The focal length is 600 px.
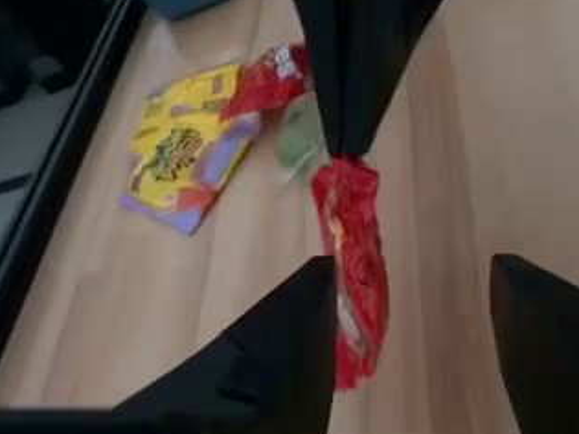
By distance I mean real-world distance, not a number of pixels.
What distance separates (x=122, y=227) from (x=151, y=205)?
0.023 metres

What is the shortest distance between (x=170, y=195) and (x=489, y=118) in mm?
193

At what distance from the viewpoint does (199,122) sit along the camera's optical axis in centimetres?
39.2

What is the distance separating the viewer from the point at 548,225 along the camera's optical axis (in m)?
0.246

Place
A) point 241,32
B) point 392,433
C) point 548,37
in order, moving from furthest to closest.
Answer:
point 241,32 > point 548,37 > point 392,433

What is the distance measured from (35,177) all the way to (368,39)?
0.319 metres

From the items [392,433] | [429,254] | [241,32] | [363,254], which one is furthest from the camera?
[241,32]

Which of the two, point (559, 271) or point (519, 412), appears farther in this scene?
point (559, 271)

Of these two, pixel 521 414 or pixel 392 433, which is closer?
pixel 521 414

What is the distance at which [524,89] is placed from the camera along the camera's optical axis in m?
0.296

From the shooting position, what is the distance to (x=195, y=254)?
0.336 metres

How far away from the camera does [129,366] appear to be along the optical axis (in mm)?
310

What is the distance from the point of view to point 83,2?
227.9 cm

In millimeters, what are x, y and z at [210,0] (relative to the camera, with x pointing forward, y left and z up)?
(502, 66, 183)

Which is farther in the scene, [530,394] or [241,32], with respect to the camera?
[241,32]

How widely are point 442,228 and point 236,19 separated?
0.941 feet

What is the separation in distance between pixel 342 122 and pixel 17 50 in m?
2.620

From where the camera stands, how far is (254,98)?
37.2cm

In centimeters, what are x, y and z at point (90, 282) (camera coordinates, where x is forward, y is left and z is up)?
(36.4, 11.5, -3.7)

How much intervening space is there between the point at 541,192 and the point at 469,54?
0.111m

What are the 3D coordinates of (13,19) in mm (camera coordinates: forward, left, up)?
(2327, 1043, 754)

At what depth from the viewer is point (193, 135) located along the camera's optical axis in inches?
15.15

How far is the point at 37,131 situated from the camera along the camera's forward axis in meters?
2.419
